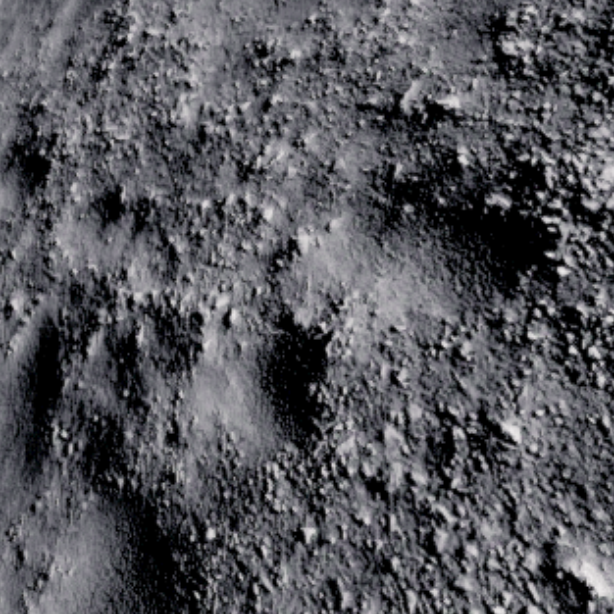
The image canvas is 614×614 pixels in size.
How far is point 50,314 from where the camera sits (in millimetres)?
4308

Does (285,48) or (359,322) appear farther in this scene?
(285,48)

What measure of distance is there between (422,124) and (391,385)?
1.44 metres

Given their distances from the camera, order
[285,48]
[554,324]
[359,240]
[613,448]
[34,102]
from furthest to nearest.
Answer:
[34,102], [285,48], [359,240], [554,324], [613,448]

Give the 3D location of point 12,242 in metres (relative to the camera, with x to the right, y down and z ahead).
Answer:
(-2.47, -0.54, 5.06)

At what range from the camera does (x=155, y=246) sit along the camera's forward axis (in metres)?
4.10

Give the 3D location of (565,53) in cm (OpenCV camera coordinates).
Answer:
(111, -109, 330)

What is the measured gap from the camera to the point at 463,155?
10.7ft

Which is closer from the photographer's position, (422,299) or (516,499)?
(516,499)

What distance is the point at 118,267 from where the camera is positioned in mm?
4182

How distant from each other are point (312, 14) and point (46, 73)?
3.16 meters

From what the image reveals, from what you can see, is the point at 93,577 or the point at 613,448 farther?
the point at 93,577

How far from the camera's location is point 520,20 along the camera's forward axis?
354 centimetres

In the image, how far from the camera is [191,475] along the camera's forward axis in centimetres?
303

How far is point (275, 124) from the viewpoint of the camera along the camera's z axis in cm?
411

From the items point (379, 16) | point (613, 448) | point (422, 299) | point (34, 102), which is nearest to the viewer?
point (613, 448)

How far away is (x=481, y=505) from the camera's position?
2.37 meters

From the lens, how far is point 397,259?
3.14m

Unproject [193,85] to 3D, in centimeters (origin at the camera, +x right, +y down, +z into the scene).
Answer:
(-87, -157, 480)

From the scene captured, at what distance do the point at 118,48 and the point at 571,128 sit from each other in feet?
13.4

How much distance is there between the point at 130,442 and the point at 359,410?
136 cm

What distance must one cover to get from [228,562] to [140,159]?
122 inches

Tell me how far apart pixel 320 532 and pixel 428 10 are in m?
2.92
